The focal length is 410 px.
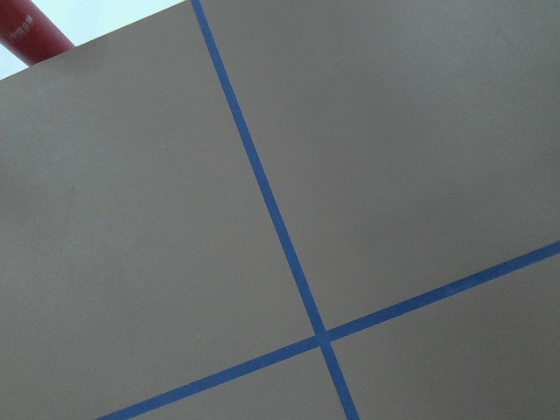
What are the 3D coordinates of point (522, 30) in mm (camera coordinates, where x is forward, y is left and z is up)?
(408, -244, 184)

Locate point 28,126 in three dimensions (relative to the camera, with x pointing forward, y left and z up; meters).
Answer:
(0.460, 0.285, 0.097)

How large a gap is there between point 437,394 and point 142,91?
0.419 m

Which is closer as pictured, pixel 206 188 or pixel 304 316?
pixel 304 316

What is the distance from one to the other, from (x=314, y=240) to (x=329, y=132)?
0.111 metres

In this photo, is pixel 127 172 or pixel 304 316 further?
pixel 127 172

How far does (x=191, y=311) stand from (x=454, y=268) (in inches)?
9.67

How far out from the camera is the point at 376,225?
382 millimetres

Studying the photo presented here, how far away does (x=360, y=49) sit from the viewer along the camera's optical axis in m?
0.426

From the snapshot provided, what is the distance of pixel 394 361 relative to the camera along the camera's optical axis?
353mm

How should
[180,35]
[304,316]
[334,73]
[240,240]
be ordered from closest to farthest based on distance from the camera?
[304,316] → [240,240] → [334,73] → [180,35]

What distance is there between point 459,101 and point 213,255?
28.6 centimetres

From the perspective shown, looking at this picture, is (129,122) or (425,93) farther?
(129,122)

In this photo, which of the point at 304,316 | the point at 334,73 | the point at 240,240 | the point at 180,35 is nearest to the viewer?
the point at 304,316

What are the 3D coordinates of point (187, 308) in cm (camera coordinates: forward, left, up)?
(38.8, 8.8, -9.2)

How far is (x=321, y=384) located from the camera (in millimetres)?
357

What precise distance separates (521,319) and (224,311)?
0.262 meters

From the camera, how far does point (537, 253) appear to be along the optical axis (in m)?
0.358

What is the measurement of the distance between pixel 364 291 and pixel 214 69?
28.2cm

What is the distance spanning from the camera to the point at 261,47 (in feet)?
1.453

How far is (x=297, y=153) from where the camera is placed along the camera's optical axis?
409mm

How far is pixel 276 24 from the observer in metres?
0.447

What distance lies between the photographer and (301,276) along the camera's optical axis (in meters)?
0.381
